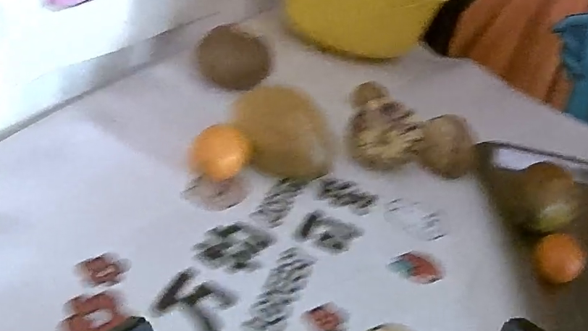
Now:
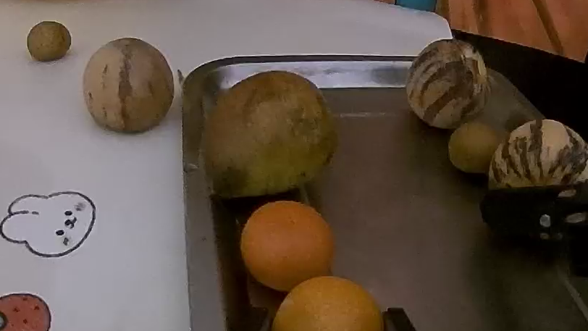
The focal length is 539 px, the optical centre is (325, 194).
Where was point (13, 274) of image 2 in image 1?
[409, 242]
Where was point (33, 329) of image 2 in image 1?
[435, 273]
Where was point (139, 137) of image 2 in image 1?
[454, 181]
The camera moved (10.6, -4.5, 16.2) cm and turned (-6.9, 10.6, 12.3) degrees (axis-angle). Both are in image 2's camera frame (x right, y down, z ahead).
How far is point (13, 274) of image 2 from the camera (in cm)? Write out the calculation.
Match in image 1: (409, 242)
Lens distortion: too large to triangulate
Depth by eye ≈ 17.3 cm
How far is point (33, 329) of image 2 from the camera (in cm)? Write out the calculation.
Match in image 1: (435, 273)
Lens distortion: too large to triangulate
Depth by eye ≈ 15.7 cm
